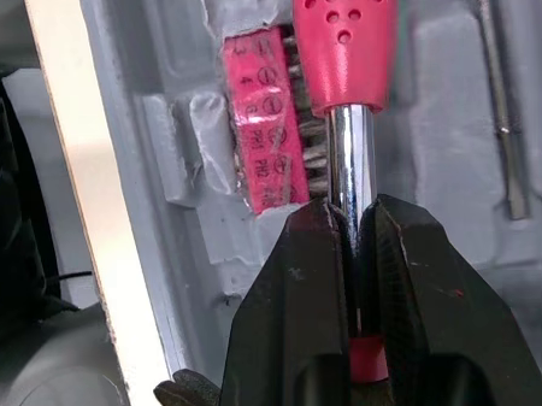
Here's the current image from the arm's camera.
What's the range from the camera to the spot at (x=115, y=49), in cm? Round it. 13
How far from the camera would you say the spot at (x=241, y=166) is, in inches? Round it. 5
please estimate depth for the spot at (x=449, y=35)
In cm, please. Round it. 11
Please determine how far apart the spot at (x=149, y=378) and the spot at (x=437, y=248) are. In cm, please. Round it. 13
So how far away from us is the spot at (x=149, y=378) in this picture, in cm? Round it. 17
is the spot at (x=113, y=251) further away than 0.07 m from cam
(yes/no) yes
